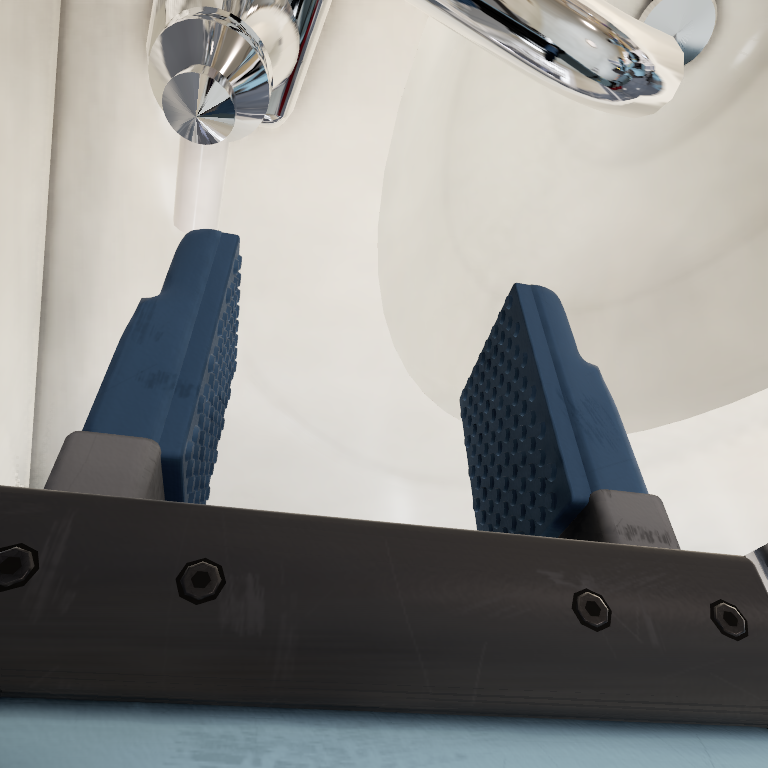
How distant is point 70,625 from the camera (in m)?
0.06

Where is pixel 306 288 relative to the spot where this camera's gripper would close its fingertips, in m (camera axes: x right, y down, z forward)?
(-0.034, -0.034, 0.160)

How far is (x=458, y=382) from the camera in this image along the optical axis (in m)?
0.37

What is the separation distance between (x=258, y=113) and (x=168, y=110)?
0.084 ft

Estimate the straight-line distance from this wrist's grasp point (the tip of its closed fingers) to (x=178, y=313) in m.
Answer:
0.05

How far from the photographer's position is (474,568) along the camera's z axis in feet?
0.22

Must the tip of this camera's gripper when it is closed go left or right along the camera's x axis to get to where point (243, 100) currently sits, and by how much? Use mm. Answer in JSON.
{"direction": "left", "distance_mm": 33}

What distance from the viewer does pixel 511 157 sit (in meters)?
0.36

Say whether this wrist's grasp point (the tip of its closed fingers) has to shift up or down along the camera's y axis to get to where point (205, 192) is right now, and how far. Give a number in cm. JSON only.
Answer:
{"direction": "up", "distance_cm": 4.5}

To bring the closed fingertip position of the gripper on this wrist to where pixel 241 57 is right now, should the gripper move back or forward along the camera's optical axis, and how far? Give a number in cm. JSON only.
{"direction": "forward", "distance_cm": 2.2}

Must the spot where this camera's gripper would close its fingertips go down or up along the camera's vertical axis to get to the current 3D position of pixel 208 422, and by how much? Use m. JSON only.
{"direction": "down", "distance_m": 0.019}

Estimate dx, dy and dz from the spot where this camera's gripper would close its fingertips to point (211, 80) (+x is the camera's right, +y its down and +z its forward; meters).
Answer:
(-0.038, -0.062, 0.014)

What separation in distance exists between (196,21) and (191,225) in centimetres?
5.5

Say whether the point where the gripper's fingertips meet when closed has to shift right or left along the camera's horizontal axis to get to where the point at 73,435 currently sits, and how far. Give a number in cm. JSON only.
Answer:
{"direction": "left", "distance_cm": 3.5}

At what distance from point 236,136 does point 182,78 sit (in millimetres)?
27

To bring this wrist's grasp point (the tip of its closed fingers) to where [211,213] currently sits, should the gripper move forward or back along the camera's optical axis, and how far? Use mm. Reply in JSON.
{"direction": "forward", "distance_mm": 52}

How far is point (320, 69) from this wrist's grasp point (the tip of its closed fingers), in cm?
13.6

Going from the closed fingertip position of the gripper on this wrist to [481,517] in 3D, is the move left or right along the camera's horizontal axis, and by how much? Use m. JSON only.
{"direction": "right", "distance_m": 0.024}

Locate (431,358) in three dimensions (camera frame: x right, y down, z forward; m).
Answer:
(0.028, -0.015, 0.351)

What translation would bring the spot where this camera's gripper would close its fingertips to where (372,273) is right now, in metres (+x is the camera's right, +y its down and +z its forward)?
(-0.001, -0.041, 0.156)
